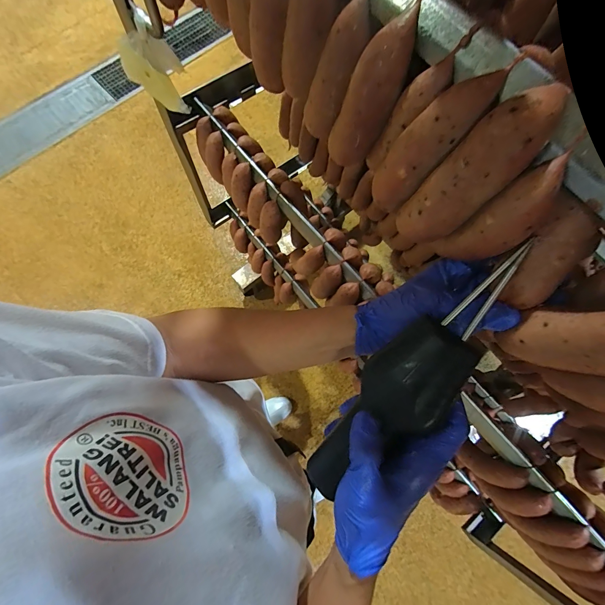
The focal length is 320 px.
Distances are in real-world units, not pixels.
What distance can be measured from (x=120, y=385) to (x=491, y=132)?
28.3 centimetres

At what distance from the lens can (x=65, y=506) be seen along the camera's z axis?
0.153m

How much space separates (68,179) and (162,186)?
0.438 m

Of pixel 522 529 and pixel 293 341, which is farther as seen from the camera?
pixel 522 529

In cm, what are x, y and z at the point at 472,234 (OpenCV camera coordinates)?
(11.5, -4.6, 22.0)

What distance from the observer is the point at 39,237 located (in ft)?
4.579

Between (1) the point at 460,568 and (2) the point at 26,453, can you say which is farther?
(1) the point at 460,568

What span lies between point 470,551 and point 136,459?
1.429 metres

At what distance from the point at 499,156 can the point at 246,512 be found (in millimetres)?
271

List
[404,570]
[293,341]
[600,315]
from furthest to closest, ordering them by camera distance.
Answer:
[404,570], [293,341], [600,315]

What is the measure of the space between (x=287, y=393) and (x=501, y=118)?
1241mm

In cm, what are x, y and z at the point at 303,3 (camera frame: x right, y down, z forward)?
(0.1, -20.9, 22.6)

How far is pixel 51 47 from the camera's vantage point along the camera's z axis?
165.3 cm

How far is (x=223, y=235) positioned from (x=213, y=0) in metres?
1.212

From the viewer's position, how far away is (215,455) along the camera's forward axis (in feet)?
0.824

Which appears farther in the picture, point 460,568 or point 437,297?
point 460,568

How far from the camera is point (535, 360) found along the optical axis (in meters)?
0.220

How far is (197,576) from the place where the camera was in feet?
0.553

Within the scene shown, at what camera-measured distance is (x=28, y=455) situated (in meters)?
0.165

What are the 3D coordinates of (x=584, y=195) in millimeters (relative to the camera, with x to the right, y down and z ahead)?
(155, -59, 178)

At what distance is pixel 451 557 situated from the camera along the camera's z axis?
1.152 metres

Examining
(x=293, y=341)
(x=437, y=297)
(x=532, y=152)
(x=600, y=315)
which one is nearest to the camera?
(x=532, y=152)

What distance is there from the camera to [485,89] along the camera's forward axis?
181 mm
